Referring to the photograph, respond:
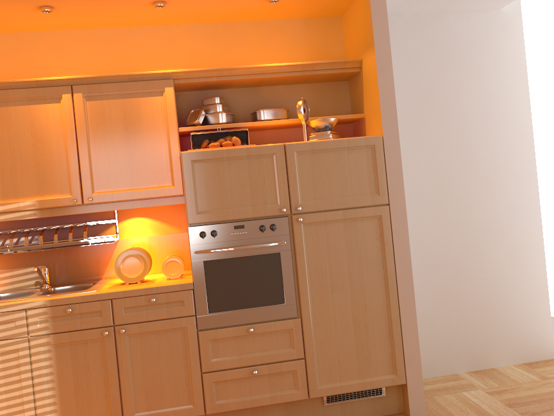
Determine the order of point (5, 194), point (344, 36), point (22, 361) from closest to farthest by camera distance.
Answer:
point (22, 361), point (5, 194), point (344, 36)

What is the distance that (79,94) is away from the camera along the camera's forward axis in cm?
337

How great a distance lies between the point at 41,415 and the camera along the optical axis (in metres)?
3.11

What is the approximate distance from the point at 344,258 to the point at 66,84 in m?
1.95

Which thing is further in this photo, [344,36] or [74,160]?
[344,36]

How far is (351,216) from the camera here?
3360mm

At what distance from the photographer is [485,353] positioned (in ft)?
13.6

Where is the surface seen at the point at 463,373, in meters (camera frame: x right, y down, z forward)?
(1.33, 1.18, 4.09)

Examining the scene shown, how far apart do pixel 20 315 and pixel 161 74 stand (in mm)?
1586

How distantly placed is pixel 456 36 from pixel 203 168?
7.12ft

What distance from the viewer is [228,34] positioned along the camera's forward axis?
12.6ft

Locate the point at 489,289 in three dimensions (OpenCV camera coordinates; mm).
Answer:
(1544, 593, 4143)

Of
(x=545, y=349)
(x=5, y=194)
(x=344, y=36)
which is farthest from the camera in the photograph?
(x=545, y=349)

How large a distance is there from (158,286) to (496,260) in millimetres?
2454

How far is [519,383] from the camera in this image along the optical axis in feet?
12.5

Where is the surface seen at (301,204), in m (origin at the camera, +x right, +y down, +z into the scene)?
(0.14, -0.02, 3.31)

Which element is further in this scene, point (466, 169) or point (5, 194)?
point (466, 169)

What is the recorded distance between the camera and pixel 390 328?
341cm

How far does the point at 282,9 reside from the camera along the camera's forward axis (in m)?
3.68

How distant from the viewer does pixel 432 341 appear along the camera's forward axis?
13.4 ft

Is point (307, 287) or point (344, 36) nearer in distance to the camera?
point (307, 287)

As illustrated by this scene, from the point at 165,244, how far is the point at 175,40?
136 cm

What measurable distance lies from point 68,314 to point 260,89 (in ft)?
6.17
